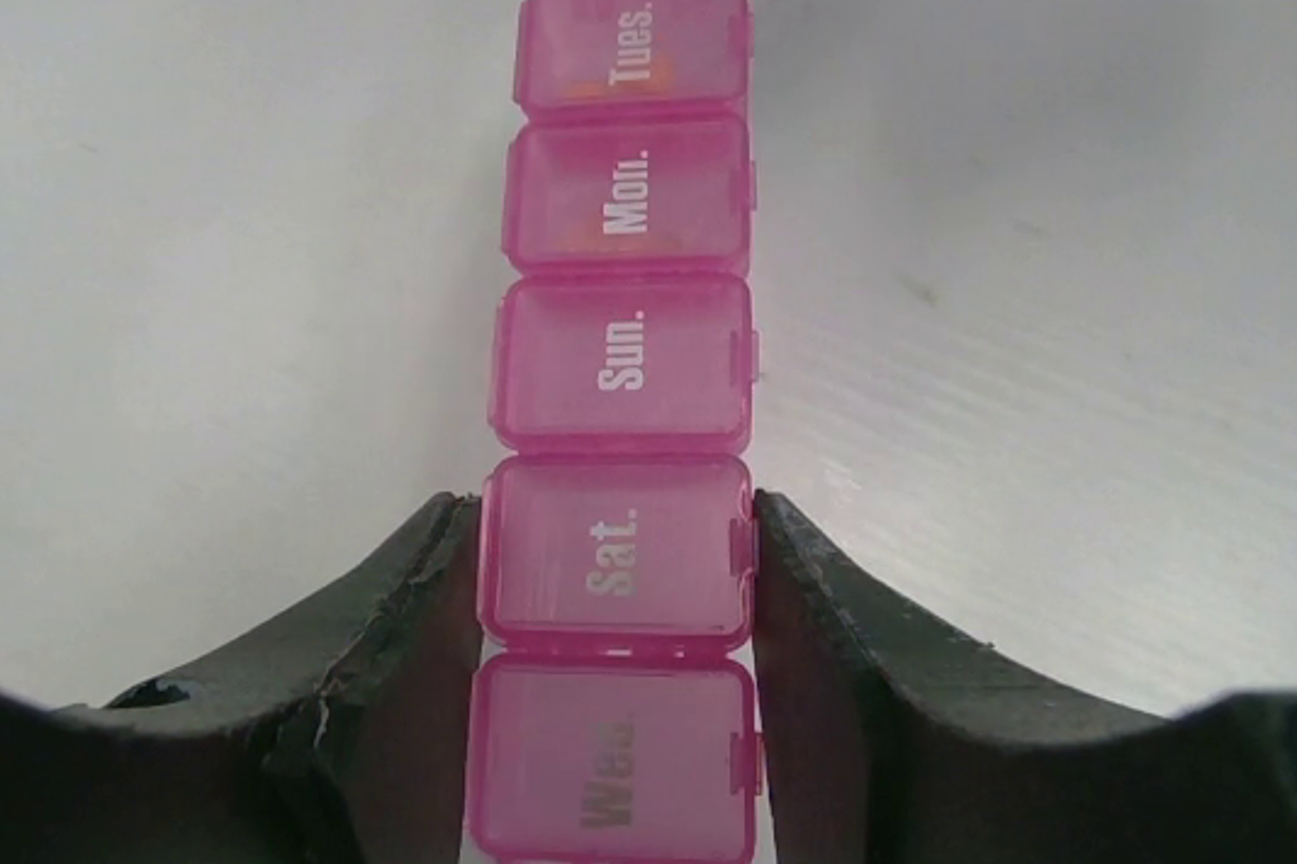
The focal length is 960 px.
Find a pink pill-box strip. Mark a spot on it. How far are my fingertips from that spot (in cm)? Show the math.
Where the fingertips would meet: at (619, 517), depth ≈ 14.9 cm
Pink pill-box strip: at (621, 551), depth ≈ 13.4 cm
Forward = object depth - fingertip depth = 13.4 - 14.9 = -1.5 cm
Right of the fingertips ≈ 0.0 cm
Down from the fingertips ≈ 0.3 cm
Straight-line distance = sqrt(forward^2 + right^2 + down^2) = sqrt((-1.5)^2 + 0.0^2 + 0.3^2) = 1.5 cm
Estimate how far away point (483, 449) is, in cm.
21.4
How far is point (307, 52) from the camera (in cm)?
25.7
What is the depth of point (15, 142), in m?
0.26
